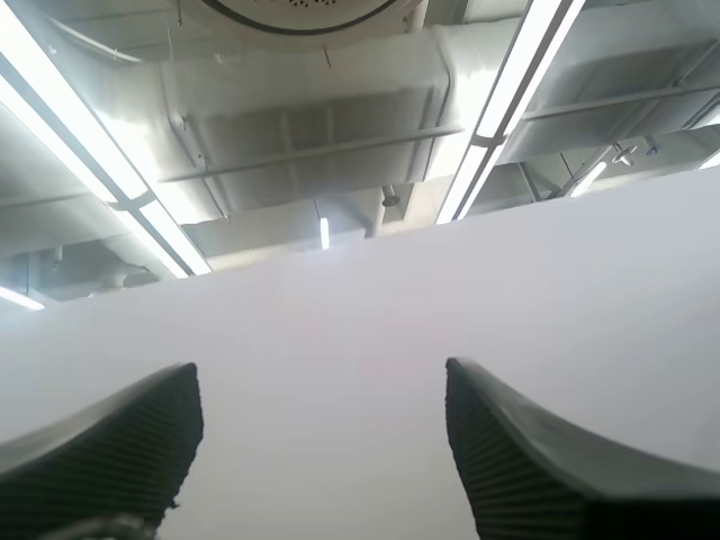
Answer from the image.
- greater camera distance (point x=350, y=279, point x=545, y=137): point x=545, y=137
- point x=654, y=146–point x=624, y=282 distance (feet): 13
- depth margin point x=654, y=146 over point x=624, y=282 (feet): 10
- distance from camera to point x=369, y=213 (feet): 12
